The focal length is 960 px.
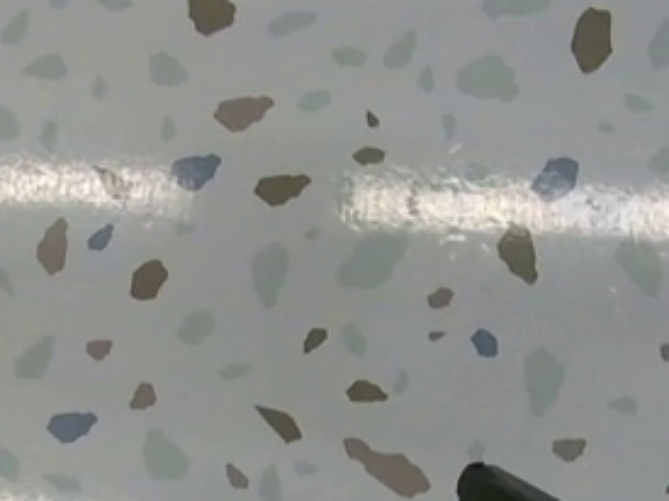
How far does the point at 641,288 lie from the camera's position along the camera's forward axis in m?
0.318

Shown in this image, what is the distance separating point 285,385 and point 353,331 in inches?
1.17

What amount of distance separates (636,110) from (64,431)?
0.725 feet

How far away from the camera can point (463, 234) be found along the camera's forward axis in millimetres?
328

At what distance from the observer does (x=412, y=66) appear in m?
0.337

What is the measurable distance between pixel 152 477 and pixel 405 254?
118 mm

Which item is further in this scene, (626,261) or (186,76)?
(186,76)

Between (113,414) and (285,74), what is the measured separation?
0.442 ft

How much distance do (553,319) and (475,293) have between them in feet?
0.085

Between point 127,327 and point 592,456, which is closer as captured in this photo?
point 592,456

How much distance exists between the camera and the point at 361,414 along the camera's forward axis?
0.325 meters

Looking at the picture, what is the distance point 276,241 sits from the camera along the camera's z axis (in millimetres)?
336

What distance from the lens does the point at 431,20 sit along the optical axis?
338mm

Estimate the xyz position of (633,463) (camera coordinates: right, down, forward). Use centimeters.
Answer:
(9.3, 6.8, 31.2)

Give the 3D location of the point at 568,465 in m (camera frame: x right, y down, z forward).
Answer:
(0.074, 0.069, 0.314)

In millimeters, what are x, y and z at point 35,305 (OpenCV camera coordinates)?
(-111, 20, 345)

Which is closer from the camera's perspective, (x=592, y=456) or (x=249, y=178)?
(x=592, y=456)

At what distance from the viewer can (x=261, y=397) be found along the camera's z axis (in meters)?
0.330

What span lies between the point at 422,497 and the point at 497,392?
4.2 cm

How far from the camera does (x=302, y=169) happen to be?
0.338 m

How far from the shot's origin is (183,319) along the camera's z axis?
0.337 metres
